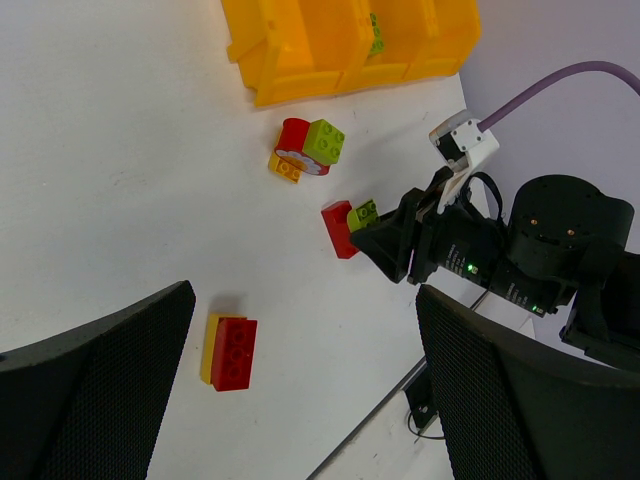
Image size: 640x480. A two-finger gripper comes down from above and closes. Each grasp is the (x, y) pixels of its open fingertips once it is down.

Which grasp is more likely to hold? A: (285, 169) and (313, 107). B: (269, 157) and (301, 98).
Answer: A

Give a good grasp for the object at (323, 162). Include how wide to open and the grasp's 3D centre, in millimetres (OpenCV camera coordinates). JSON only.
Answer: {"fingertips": [[302, 177], [319, 113]], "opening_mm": 71, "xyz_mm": [-7, -98, 394]}

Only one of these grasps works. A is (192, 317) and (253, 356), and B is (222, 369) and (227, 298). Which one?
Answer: A

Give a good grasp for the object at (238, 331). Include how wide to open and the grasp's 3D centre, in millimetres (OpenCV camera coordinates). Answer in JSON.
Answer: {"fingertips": [[182, 339], [259, 353]], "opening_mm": 84, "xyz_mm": [-92, 101, 376]}

